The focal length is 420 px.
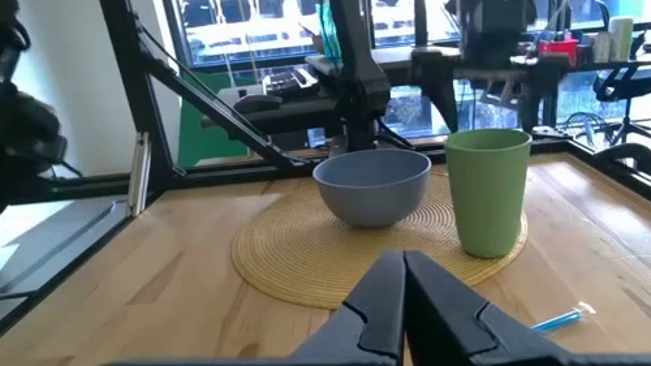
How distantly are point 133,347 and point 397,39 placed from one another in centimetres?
321.8

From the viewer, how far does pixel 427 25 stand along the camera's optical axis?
5.221ft

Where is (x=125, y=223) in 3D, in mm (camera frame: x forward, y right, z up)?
(659, -296, -61)

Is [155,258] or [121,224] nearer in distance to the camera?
[155,258]

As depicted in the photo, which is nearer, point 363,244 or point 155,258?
point 363,244

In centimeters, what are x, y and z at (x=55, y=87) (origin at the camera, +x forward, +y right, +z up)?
(310.3, -184.8, 65.1)

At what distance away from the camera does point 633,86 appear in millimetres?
2683

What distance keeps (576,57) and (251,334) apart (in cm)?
236.8

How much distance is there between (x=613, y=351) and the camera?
289 millimetres

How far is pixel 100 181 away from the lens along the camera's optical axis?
821mm

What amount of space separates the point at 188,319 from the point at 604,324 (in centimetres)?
36.2

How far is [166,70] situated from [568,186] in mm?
647

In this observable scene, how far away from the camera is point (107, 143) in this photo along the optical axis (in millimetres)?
3330

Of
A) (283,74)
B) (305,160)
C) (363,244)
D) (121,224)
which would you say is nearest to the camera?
(363,244)

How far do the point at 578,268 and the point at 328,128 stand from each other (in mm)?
708

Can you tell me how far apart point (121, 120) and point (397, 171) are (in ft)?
10.508

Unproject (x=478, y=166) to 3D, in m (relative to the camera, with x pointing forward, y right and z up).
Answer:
(0.382, 0.143, 0.016)

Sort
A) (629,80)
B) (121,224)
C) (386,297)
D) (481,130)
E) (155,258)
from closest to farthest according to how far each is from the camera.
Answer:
(386,297)
(481,130)
(155,258)
(121,224)
(629,80)

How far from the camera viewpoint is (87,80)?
312.0cm

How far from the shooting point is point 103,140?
10.869ft

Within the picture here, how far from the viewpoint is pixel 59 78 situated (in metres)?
3.083

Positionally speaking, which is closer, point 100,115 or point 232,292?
point 232,292

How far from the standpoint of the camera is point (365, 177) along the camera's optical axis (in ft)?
1.908
